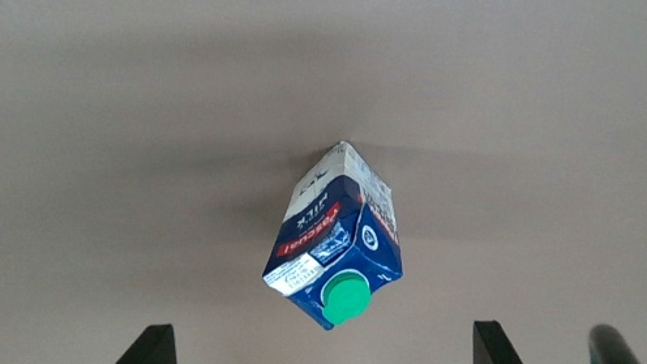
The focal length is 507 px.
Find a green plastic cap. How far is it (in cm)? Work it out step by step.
Pixel: (346, 298)
Endpoints: (322, 308), (367, 284)
Apparent size = √((367 − 322)² + (308 − 284)²) = 51 px
Real size ≈ 3.4 cm
Distance = focal length × real size ÷ apparent size = 507 × 3.4 ÷ 51 = 33.8 cm
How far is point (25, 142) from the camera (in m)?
0.52
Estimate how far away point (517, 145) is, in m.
0.52
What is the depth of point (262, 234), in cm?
55.2
